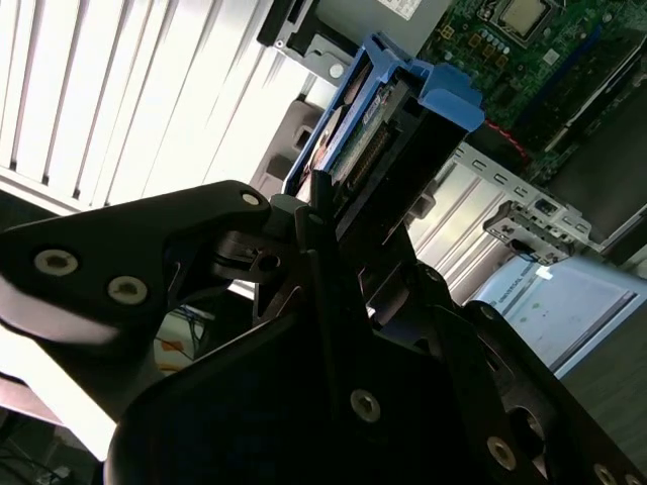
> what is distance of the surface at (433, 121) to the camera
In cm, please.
Approx. 12.0 centimetres
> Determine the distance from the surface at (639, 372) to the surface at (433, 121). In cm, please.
Approx. 243.4 centimetres
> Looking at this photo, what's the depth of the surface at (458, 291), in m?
Approx. 0.591 metres
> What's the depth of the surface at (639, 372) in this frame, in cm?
Approx. 191.5 centimetres
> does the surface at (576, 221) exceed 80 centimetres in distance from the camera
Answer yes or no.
No
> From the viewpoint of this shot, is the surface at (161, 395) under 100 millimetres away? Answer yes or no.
Yes
